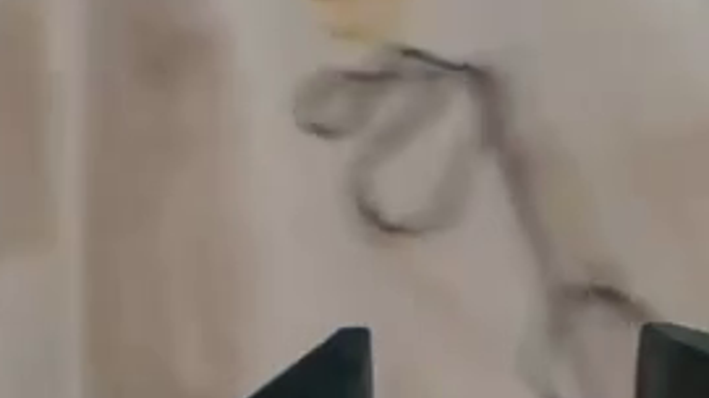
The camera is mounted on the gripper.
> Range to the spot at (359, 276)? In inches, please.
The spot at (359, 276) sits about 12.3 inches away.
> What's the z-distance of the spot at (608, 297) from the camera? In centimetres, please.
Maybe 28.5 centimetres.
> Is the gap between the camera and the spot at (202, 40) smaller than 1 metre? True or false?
True.
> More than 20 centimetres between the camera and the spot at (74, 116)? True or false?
True.
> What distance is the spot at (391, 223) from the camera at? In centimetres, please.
32.0 centimetres or so.
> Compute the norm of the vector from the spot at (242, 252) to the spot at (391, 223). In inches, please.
Estimated: 2.3 inches.
